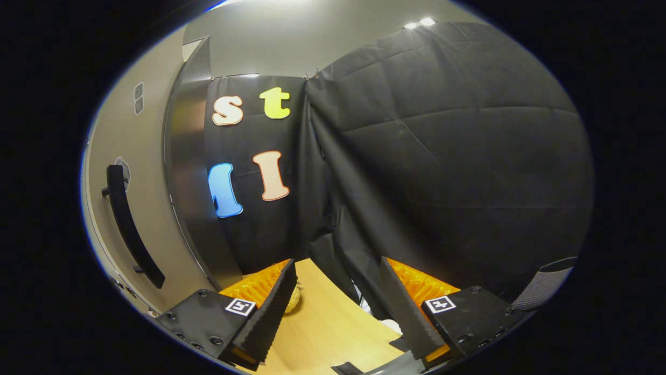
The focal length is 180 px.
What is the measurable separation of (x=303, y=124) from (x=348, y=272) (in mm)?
1111

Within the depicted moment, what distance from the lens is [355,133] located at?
0.751m

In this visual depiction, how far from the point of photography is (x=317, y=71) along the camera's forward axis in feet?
3.287

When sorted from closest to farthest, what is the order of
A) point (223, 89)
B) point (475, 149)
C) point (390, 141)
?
1. point (475, 149)
2. point (390, 141)
3. point (223, 89)

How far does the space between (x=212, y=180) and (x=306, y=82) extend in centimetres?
101.6

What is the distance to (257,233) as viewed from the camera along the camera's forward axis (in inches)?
34.67

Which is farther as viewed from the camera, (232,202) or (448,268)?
(232,202)

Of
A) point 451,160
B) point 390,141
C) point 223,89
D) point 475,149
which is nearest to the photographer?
point 475,149

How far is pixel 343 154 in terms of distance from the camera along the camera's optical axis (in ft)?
2.887

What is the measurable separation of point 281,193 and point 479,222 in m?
0.977

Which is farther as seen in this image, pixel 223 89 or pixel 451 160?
pixel 223 89

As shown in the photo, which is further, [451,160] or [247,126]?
[247,126]

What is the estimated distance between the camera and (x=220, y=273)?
0.321m

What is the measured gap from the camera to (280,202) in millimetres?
978

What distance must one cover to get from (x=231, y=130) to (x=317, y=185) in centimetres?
63.8

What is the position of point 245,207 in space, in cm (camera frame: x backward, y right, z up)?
(-84.9, -47.6, -11.9)

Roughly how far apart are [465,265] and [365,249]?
547mm

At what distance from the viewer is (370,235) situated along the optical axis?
787 millimetres

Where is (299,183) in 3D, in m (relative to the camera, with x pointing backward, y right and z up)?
(-1.050, -0.210, 0.029)

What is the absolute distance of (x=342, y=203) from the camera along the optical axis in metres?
1.005

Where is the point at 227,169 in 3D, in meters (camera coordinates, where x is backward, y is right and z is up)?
(-0.749, -0.532, 0.102)

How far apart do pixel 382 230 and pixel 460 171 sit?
0.448 m

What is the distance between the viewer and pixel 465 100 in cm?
34.9
